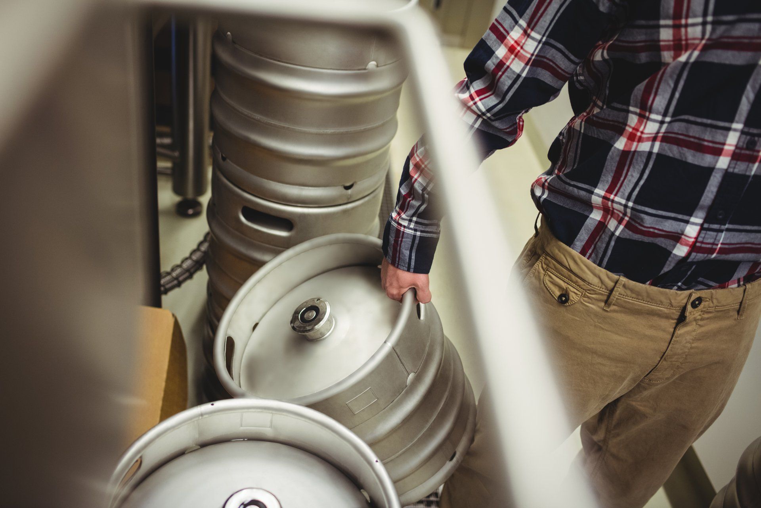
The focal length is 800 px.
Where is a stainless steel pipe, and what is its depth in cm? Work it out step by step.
Location: (191, 109)
Edges: (190, 214), (192, 18)
Size in the image = √((192 - 190)² + (214 - 18)²) = 196 px
Physical size ≈ 53.4 cm
Distance from the camera = focal length × physical size / size in the image = 800 × 53.4 / 196 = 218.0 cm
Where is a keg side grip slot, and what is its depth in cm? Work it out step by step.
Location: (266, 221)
Edges: (240, 212), (292, 230)
Size in the image = √((292 - 240)² + (230 - 212)²) = 55 px
Physical size ≈ 12.1 cm
Distance from the camera = focal length × physical size / size in the image = 800 × 12.1 / 55 = 176.0 cm
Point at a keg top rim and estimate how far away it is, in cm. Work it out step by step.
Location: (278, 310)
Edges: (220, 379), (378, 279)
Size in the image = √((378 - 220)² + (379 - 279)²) = 187 px
Physical size ≈ 30.9 cm
Distance from the camera = focal length × physical size / size in the image = 800 × 30.9 / 187 = 132.2 cm
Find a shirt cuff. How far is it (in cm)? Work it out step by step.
Location: (409, 247)
Edges: (383, 231), (432, 262)
Size in the image = √((432 - 383)² + (262 - 231)²) = 58 px
Physical size ≈ 9.3 cm
Distance from the camera = focal length × physical size / size in the image = 800 × 9.3 / 58 = 128.3 cm
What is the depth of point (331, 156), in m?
1.532
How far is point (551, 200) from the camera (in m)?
1.237
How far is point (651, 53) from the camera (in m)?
1.100
